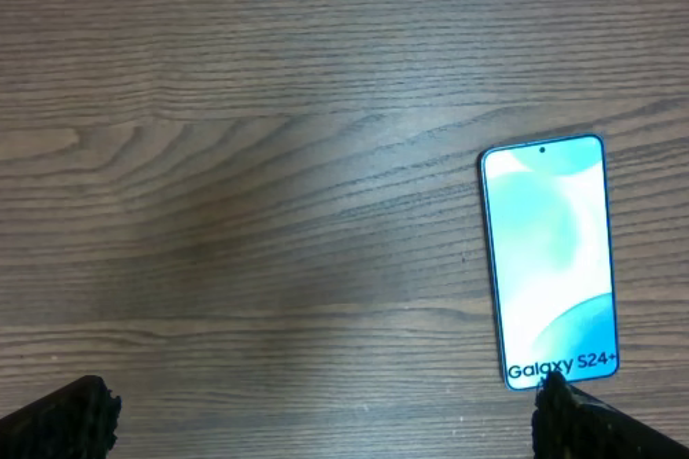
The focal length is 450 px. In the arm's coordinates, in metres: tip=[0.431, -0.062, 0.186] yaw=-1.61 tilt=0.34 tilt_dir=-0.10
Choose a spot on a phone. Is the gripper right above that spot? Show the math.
Phone: pixel (543, 176)
Spot straight below the gripper: (321, 262)
Error right in the image ≈ 0.135 m
Error up in the image ≈ 0.055 m
Image right, in the arm's axes = (cos(yaw), sin(yaw)) = (cos(-1.61), sin(-1.61)) = (-0.039, -0.999)
Image up, in the arm's axes = (-sin(yaw), cos(yaw)) = (0.999, -0.039)
Move = error right × image right + error up × image up = 0.135 × (-0.039, -0.999) + 0.055 × (0.999, -0.039) = (0.050, -0.137) m
New position = tip + move = (0.431, -0.062) + (0.050, -0.137) = (0.481, -0.199) m
Distance to move = √(0.050² + (-0.137)²) = 0.146 m
Lined up (within 0.02 m)? 0.146 ≥ 0.02, so no
